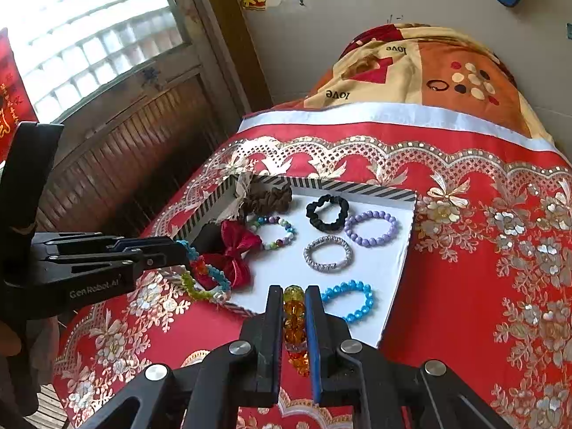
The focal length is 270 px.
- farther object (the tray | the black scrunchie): the black scrunchie
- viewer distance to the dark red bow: 37.3 cm
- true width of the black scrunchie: 6.0 cm
